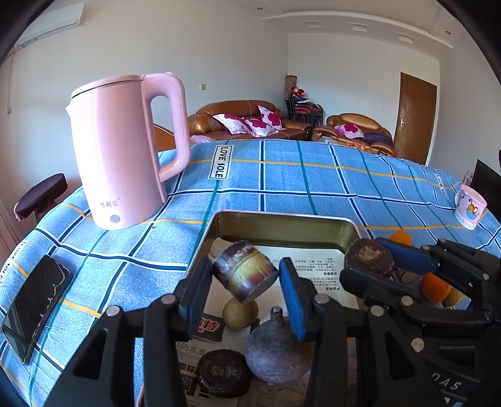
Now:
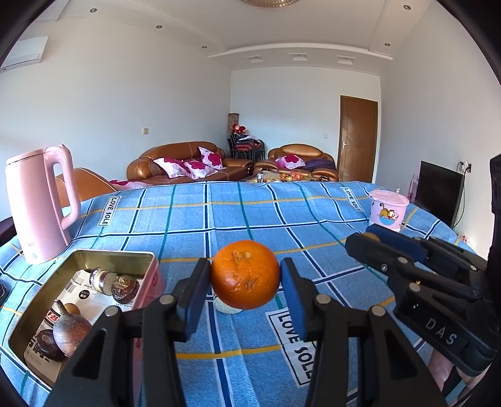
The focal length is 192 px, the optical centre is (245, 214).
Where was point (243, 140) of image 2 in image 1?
[302, 103]
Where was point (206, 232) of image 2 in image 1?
[350, 197]
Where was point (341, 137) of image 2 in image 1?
[400, 115]
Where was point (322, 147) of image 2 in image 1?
[380, 121]
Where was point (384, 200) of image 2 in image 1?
[472, 196]
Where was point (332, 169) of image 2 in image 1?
[390, 145]
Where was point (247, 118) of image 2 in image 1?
[303, 82]
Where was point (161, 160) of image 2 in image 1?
[222, 115]
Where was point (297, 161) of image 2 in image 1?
[356, 131]
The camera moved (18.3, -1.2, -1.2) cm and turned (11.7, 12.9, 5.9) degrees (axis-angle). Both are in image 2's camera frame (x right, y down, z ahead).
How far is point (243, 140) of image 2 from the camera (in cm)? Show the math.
Same point in image 1: (302, 103)
Lens distortion: too large to triangulate
Depth ~ 385.6 cm
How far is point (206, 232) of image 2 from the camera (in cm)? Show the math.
Same point in image 1: (350, 197)
Lens distortion: too large to triangulate
Depth ~ 34.5 cm
